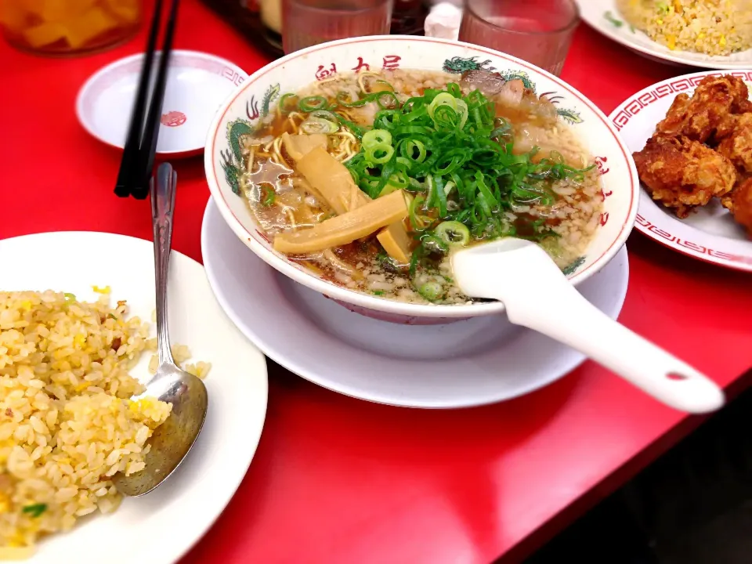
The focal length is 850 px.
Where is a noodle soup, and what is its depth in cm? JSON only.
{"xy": [417, 176], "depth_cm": 42.1}
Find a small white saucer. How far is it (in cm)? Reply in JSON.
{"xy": [383, 343], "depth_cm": 41.1}
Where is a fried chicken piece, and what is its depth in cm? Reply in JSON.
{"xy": [683, 172], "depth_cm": 48.7}
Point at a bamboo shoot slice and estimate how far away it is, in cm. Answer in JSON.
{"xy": [345, 225], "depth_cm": 39.1}
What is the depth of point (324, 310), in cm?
42.6
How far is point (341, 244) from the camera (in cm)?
39.5
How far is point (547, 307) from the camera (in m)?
0.33
